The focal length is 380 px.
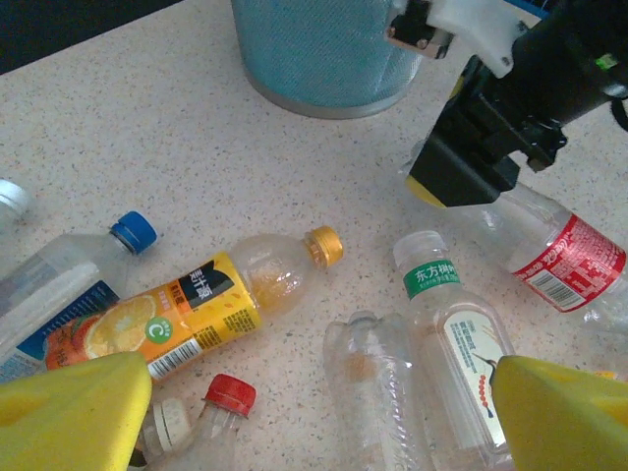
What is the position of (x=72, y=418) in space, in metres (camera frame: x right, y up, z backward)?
(-0.042, -0.032, -0.067)

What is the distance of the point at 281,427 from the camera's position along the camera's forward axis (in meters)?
0.264

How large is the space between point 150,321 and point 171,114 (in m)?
0.260

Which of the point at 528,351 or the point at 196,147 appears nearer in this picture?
the point at 528,351

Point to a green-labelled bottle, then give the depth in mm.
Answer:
[447,313], 253 mm

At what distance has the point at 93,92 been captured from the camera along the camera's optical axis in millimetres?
423

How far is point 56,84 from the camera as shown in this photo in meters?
0.429

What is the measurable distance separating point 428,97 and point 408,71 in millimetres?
52

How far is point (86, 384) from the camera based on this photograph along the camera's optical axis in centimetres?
7.3

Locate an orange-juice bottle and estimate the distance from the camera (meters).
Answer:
(187, 313), 0.243 meters

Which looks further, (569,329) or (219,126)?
(219,126)

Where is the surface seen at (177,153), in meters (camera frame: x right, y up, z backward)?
(-0.138, 0.082, -0.385)

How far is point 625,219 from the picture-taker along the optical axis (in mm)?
370

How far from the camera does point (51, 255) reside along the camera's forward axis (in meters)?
0.266

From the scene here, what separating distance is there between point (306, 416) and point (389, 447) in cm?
6.9

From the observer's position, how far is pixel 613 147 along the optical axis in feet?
1.380

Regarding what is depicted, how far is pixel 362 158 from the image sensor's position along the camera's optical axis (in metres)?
0.393

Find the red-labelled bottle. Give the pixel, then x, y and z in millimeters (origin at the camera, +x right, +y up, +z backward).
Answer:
(566,257), at (172, -15, -258)

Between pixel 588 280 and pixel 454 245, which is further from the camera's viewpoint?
pixel 454 245

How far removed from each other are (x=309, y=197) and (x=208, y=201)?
94 millimetres
